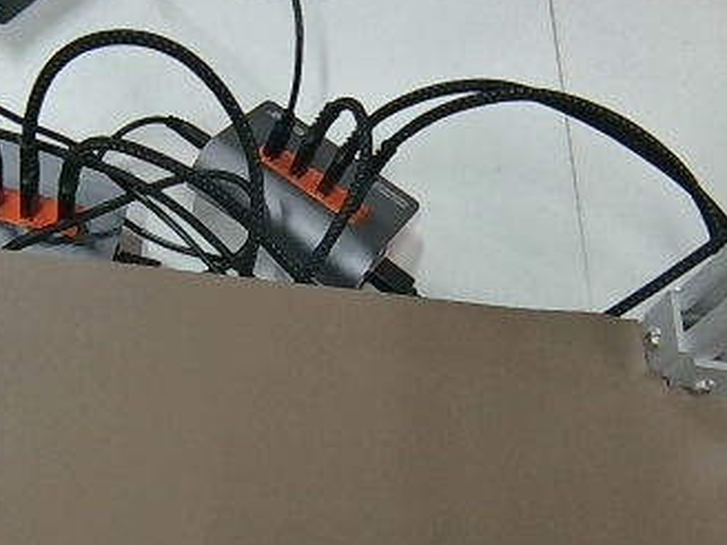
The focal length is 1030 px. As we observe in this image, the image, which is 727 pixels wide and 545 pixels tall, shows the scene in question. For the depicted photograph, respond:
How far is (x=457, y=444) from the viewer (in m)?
0.374

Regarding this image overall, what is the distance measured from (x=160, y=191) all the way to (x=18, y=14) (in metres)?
0.145

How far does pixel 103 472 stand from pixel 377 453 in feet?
0.315

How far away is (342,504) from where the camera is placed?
1.145 ft

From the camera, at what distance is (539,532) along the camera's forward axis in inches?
14.34

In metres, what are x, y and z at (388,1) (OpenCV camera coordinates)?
(0.013, -0.149, 0.587)

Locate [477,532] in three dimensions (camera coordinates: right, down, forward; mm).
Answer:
(40, 91, 357)

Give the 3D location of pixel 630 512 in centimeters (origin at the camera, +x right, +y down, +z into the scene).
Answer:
(9.7, 8.8, 37.9)

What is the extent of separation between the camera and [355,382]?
0.375 metres

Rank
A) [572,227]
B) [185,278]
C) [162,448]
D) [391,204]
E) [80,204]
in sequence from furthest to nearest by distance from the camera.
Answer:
[572,227]
[391,204]
[80,204]
[185,278]
[162,448]

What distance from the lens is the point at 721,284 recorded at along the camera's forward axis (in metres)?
0.384

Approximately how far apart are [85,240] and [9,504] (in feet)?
0.448

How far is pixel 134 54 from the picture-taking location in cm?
51.2

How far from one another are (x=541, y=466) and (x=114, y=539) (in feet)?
0.514

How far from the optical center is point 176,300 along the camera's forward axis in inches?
14.66

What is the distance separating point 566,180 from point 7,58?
0.939ft

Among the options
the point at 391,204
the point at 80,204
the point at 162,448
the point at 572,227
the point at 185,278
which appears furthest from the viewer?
the point at 572,227

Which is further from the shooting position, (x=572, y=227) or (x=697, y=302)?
(x=572, y=227)

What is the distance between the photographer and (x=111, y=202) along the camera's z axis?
423 millimetres

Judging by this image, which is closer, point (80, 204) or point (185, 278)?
point (185, 278)

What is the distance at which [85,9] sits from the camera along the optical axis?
518mm

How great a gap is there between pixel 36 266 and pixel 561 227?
0.277m

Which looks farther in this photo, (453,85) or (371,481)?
(453,85)
